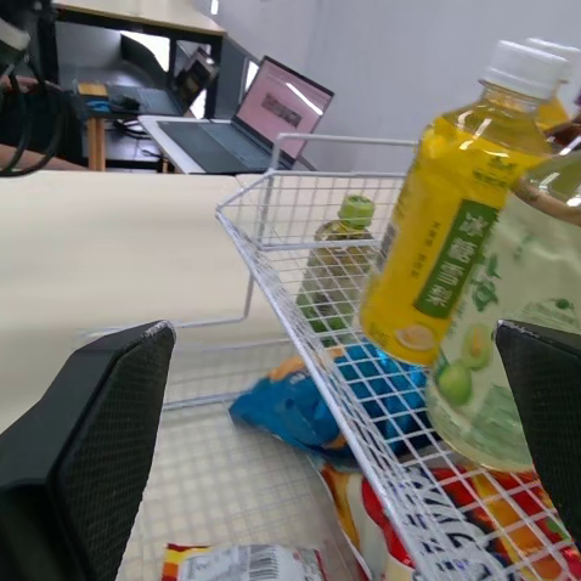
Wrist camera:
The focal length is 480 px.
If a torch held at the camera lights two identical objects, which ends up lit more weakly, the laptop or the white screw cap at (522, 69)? the laptop
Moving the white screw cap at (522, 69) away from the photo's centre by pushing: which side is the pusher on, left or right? left
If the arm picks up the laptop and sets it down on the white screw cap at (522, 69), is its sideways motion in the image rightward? yes
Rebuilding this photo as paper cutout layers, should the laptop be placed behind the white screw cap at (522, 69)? yes
